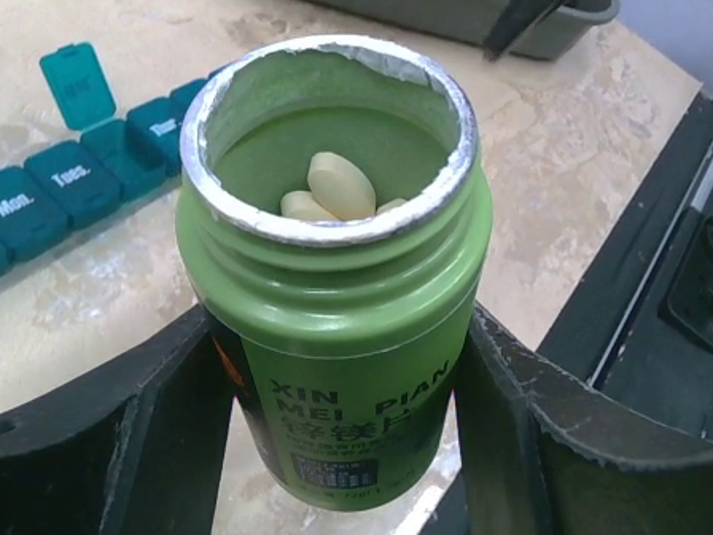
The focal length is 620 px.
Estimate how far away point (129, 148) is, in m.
0.319
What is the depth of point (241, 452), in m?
0.267
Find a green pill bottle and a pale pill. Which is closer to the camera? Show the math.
Green pill bottle: pixel (346, 317), depth ≈ 8.4 cm
Pale pill: pixel (339, 183), depth ≈ 11.3 cm
Comparison: 8.4 < 11.3
Closer: green pill bottle
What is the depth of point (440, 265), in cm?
8.7
